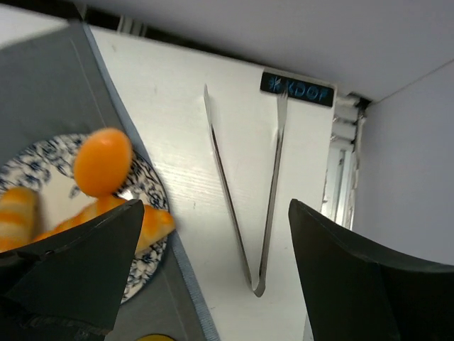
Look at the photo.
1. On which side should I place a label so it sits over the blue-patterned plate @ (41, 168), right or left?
Left
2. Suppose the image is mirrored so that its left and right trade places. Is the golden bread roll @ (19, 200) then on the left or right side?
Right
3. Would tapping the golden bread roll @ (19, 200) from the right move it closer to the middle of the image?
No
